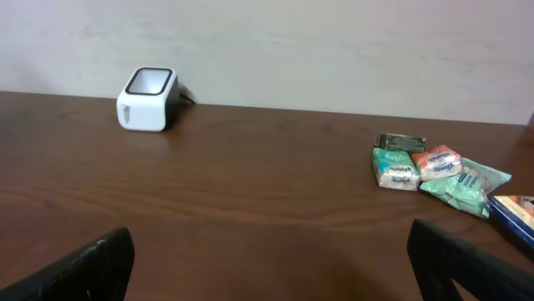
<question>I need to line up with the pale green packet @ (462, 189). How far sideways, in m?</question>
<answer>0.257 m to the right, roughly.</answer>
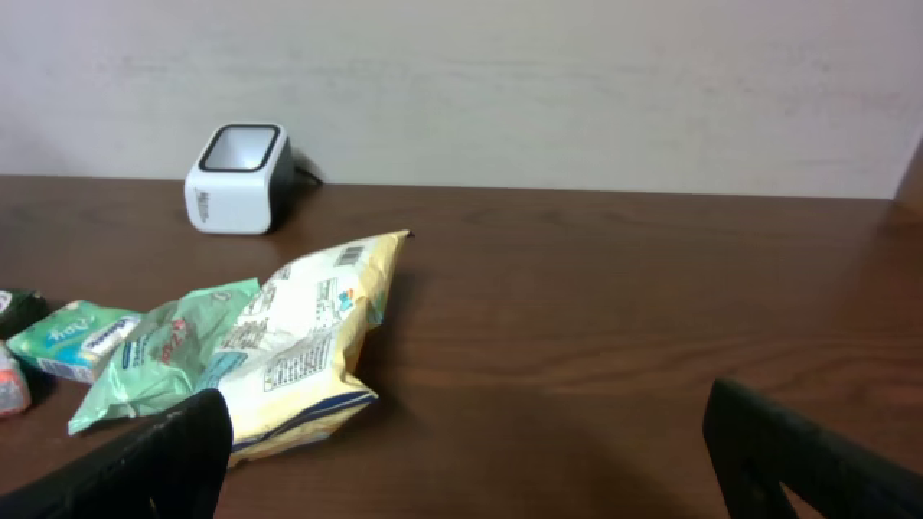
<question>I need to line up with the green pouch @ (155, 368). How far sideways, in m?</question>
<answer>0.181 m to the left, roughly.</answer>
